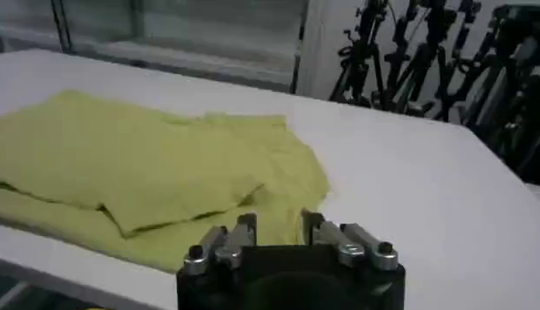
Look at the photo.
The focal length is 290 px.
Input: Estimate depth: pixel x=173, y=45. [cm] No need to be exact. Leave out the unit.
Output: 141
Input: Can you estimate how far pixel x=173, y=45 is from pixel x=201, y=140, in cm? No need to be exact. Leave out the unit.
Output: 113
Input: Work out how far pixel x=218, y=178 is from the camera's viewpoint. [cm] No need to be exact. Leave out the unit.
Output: 38
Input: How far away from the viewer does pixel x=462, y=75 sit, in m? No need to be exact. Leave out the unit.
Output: 1.30
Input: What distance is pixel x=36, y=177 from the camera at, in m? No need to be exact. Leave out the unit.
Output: 0.34
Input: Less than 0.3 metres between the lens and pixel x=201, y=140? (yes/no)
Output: No.
